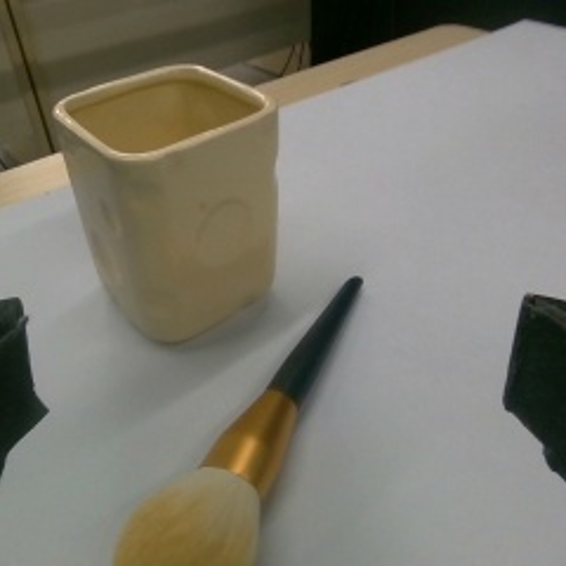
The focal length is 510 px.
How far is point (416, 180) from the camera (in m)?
0.367
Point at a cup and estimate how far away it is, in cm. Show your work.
Pixel: (159, 123)
Endpoints: (151, 72), (224, 317)
Span in the image = sqrt((224 - 151)^2 + (317 - 72)^2) = 256 px
Physical span: about 12.8 cm
Depth = focal length * physical span / span in the image = 510 * 12.8 / 256 = 25.5 cm
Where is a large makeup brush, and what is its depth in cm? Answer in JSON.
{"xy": [194, 524], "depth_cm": 16.2}
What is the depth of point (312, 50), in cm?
142.8
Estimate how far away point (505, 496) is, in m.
0.196
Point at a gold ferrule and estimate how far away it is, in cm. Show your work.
Pixel: (248, 446)
Endpoints: (233, 425), (284, 453)
Span in the image = sqrt((284 - 233)^2 + (453 - 425)^2) = 58 px
Physical span: about 2.3 cm
Depth = focal length * physical span / span in the image = 510 * 2.3 / 58 = 20.2 cm
